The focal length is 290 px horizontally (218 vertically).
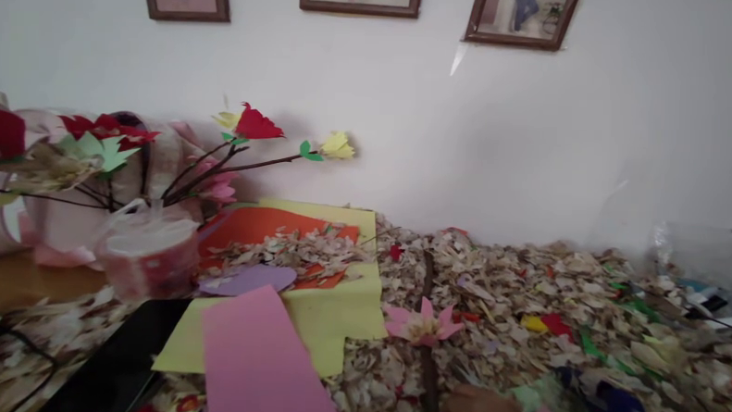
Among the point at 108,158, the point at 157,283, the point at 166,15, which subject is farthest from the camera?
the point at 166,15

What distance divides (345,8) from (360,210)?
0.497 m

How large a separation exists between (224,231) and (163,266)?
184mm

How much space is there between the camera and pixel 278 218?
643 millimetres

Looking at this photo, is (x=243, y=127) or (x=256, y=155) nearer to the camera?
(x=243, y=127)

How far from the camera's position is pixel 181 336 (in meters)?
0.395

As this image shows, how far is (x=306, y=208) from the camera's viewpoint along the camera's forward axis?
0.653m

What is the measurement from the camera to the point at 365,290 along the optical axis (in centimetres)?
46.8

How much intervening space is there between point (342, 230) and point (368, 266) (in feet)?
0.383

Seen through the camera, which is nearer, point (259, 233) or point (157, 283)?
point (157, 283)

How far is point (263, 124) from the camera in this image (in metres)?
0.449

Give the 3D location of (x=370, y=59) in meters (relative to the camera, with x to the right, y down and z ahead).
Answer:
(0.006, -0.346, 0.474)

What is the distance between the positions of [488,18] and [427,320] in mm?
592

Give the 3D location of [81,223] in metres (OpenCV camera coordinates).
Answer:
(-0.400, 0.027, 0.468)

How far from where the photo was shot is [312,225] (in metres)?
0.624

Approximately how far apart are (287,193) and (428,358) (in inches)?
17.65

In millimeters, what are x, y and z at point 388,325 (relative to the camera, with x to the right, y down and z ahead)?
(32, 203, 428)

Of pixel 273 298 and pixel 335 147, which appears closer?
pixel 273 298

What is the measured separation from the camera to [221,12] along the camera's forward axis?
18.21 inches

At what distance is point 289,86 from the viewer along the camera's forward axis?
56.2 centimetres

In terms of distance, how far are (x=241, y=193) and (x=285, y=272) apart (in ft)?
0.898

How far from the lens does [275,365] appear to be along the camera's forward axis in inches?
14.90

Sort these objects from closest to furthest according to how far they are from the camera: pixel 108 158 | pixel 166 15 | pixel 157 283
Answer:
1. pixel 108 158
2. pixel 157 283
3. pixel 166 15
